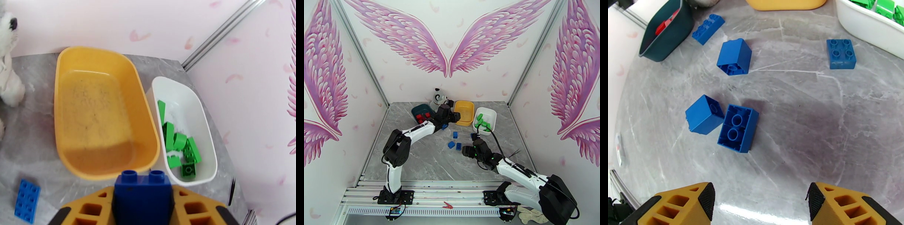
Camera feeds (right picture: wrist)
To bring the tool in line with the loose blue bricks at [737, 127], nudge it left.
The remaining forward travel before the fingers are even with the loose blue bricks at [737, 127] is 8.8 cm.
